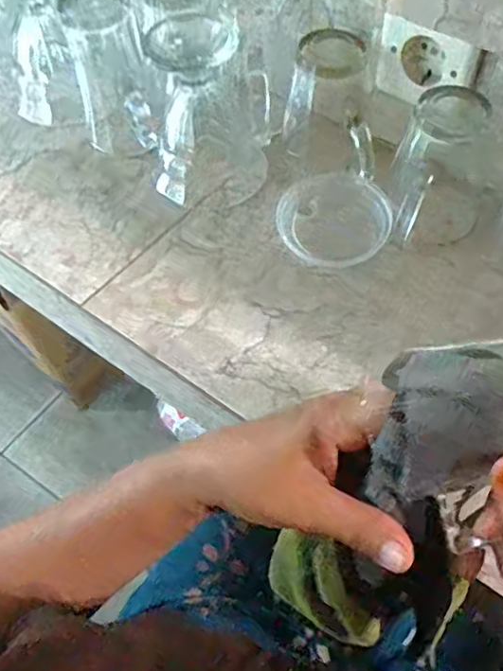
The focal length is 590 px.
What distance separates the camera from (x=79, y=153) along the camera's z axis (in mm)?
547

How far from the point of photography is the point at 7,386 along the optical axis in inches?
54.12

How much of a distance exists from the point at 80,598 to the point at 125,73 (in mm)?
414

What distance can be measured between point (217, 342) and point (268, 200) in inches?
5.66

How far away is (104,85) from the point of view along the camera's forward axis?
1.713 feet

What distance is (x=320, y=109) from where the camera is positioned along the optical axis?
51.3 cm

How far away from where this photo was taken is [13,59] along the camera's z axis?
566 millimetres

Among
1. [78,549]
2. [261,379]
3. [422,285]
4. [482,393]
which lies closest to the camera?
[482,393]

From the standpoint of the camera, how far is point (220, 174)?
1.666 ft

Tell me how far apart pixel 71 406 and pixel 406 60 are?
100.4cm

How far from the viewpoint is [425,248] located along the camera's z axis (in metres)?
0.462

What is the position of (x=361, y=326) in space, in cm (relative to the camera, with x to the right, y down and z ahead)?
(8.0, -0.6, 42.4)

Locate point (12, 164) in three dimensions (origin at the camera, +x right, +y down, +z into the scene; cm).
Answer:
(-21.1, -15.2, 54.5)

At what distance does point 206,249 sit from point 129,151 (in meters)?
0.135

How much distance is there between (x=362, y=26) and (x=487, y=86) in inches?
4.43

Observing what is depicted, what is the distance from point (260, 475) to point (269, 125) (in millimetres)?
335

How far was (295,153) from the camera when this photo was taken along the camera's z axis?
1.723ft

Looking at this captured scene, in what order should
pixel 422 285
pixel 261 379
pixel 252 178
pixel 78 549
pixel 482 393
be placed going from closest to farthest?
pixel 482 393 → pixel 78 549 → pixel 261 379 → pixel 422 285 → pixel 252 178

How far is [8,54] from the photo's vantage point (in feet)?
1.886

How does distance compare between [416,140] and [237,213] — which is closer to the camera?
[416,140]

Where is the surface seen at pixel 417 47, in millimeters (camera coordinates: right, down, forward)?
(130, -226, 460)

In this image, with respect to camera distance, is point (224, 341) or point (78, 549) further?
point (224, 341)

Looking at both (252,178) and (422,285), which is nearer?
(422,285)
